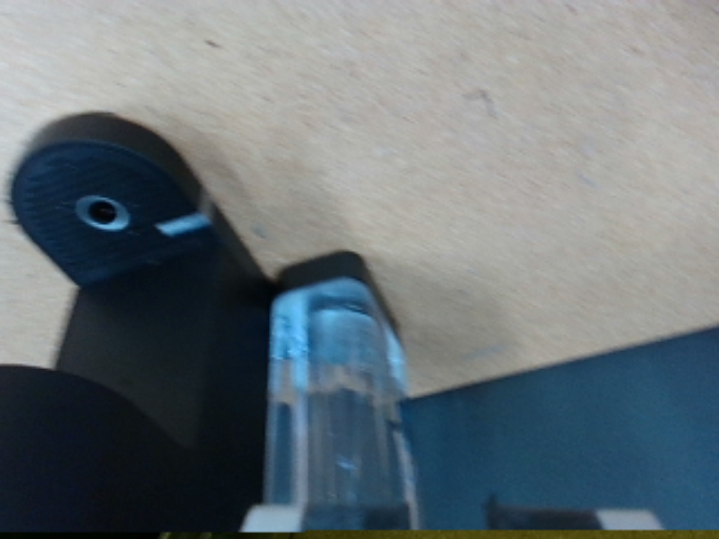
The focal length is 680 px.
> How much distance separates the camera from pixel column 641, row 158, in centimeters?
Approximately 49.0 cm
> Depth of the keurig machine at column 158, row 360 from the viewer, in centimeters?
Approximately 42.6 cm
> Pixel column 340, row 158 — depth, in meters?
Approximately 0.475 m
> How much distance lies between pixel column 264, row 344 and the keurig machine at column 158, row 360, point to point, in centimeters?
Approximately 9.3 cm
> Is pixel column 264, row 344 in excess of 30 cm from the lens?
Yes
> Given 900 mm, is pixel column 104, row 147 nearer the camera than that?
Yes
